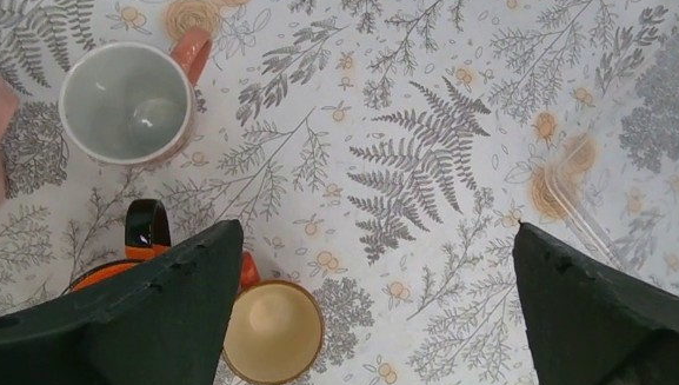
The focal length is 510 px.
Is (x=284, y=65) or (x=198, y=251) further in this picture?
(x=284, y=65)

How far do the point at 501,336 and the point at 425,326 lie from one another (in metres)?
0.06

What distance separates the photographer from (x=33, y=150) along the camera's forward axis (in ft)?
1.19

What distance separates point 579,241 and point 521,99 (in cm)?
12.8

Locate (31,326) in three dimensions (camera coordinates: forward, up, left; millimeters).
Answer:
(76, -19, 43)

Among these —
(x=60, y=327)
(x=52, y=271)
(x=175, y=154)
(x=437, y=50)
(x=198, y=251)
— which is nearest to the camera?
(x=60, y=327)

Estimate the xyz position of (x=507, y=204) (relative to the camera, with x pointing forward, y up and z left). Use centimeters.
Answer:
(40.2, -1.0, -13.7)

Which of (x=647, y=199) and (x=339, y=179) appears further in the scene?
(x=647, y=199)

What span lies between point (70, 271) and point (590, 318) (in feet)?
1.17

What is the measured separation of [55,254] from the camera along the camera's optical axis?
1.186 ft

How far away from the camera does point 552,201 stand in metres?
0.41

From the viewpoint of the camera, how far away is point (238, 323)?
12.66 inches

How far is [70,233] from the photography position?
36.3 centimetres

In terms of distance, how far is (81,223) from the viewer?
1.195 feet

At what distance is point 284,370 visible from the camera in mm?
324

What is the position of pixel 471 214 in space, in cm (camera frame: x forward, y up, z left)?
(39.8, -1.8, -10.6)

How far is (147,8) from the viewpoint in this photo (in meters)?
0.37

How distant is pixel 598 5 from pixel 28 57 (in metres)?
0.45

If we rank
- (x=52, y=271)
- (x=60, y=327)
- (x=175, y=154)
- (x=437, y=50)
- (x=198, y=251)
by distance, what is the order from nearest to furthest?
(x=60, y=327) → (x=198, y=251) → (x=175, y=154) → (x=52, y=271) → (x=437, y=50)

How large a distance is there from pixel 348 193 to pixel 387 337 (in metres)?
0.11

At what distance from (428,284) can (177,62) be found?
0.785 feet

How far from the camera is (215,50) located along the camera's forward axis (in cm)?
37.8

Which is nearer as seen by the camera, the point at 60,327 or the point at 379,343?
the point at 60,327
